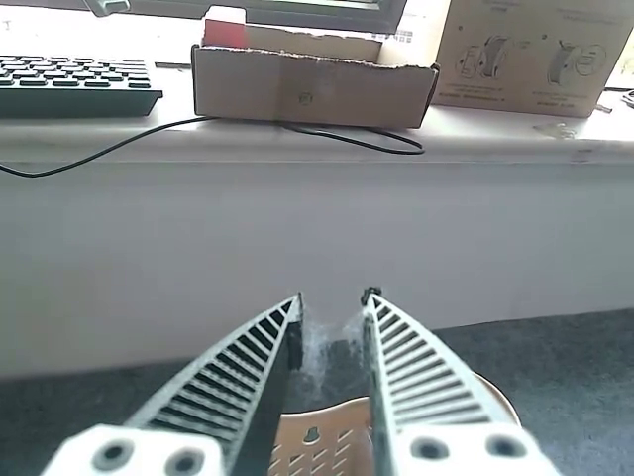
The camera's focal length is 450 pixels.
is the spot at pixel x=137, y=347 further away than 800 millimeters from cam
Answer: No
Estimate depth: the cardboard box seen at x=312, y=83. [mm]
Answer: The camera is 335 millimeters from the cardboard box seen at x=312, y=83.
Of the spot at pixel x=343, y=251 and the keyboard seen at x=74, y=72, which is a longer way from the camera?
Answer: The spot at pixel x=343, y=251 is deeper.
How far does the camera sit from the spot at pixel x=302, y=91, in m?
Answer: Roughly 0.338 meters.
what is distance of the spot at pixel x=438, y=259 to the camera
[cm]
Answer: Roughly 50.6 centimeters from the viewpoint.
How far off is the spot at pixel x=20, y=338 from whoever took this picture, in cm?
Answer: I'd say 43.3 centimeters.
